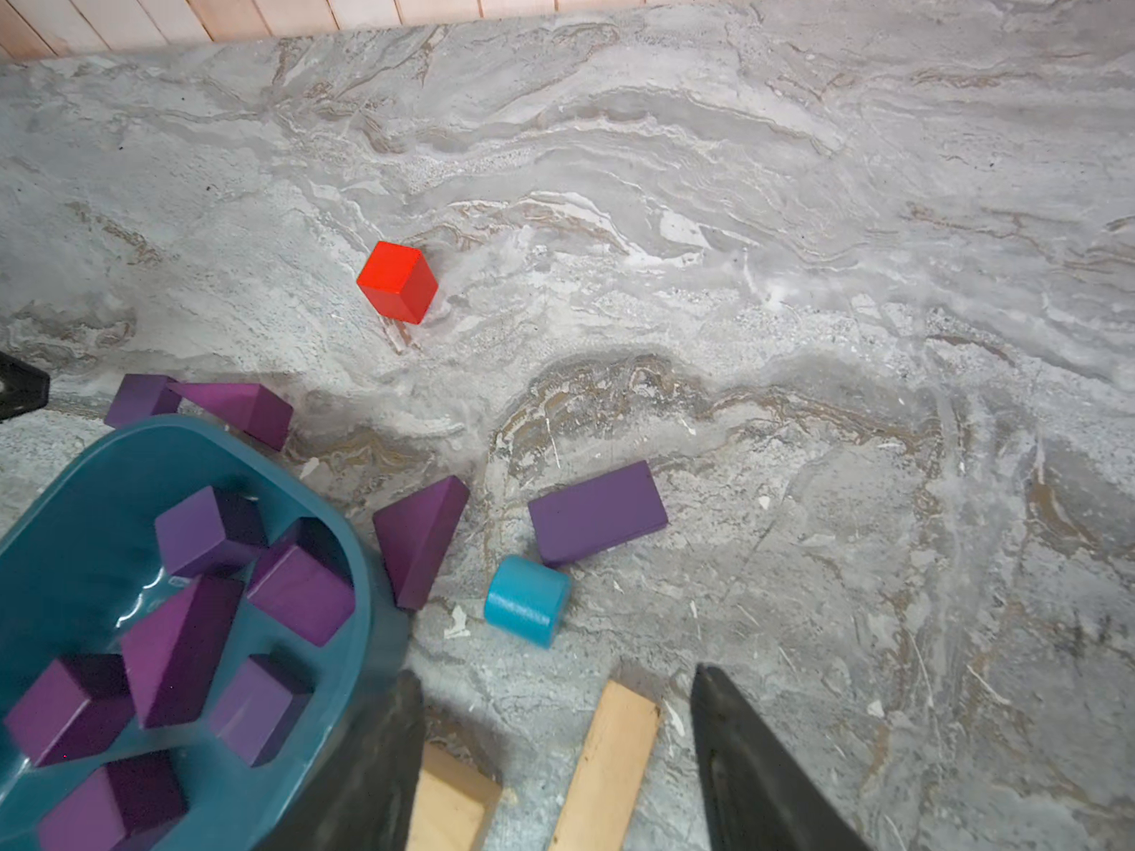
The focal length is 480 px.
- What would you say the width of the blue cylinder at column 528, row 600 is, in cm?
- 3.1 centimetres
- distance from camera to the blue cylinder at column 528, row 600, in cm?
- 20.0 centimetres
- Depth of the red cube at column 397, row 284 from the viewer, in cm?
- 27.1 centimetres
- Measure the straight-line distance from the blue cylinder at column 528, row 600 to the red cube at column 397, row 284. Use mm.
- 177 millimetres
